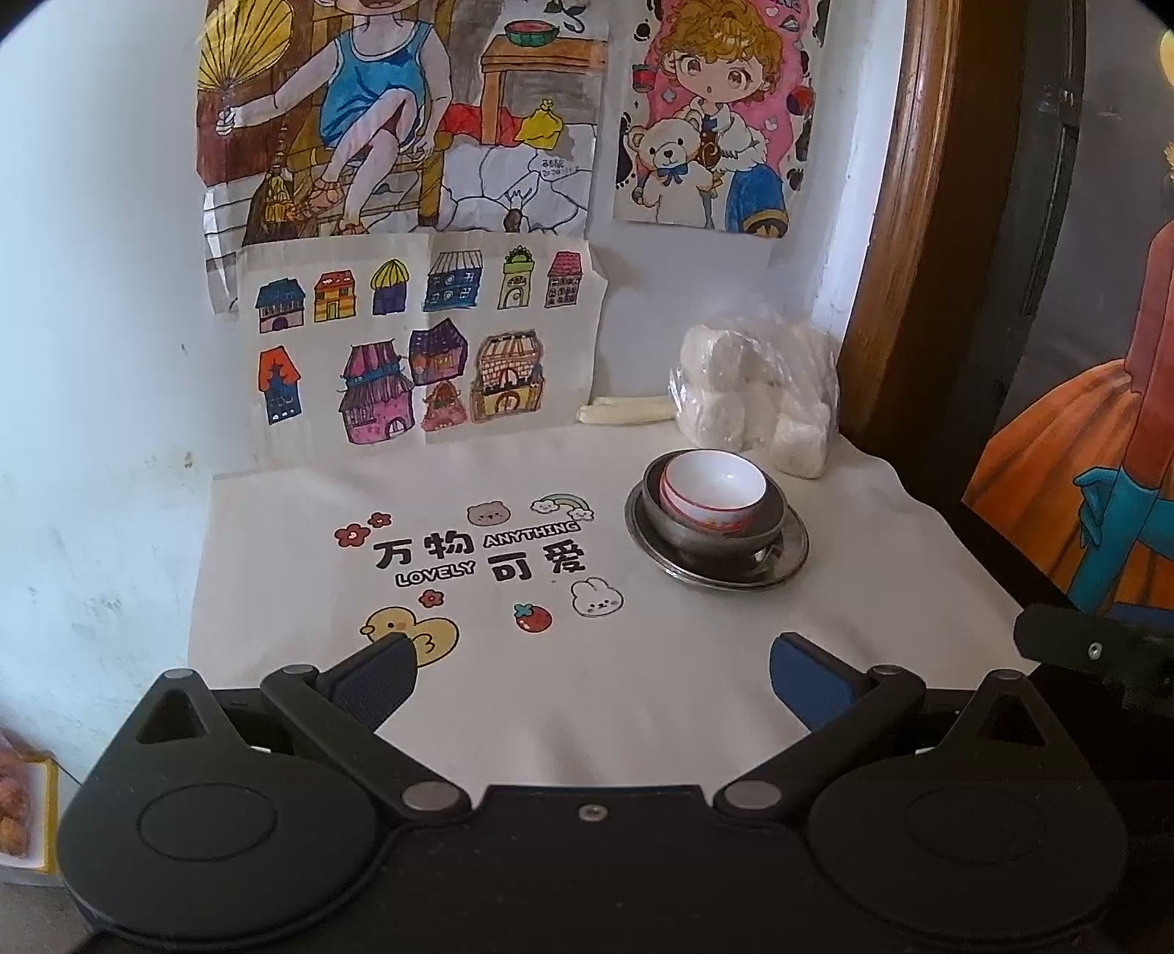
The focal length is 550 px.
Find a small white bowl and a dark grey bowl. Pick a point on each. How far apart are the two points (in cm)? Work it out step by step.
Small white bowl: pixel (715, 488), depth ≈ 45.5 cm
Dark grey bowl: pixel (706, 544), depth ≈ 42.4 cm
Offset across the image ≈ 4.7 cm
Depth offset = 45.5 − 42.4 = 3.1 cm
Distance = √(offset across the image² + depth offset²) = √(4.7² + 3.1²) = 5.6 cm
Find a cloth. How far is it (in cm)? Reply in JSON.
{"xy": [654, 690], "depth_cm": 36.7}
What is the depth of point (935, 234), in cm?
52.0
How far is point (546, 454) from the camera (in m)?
0.58
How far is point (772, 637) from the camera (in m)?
0.41
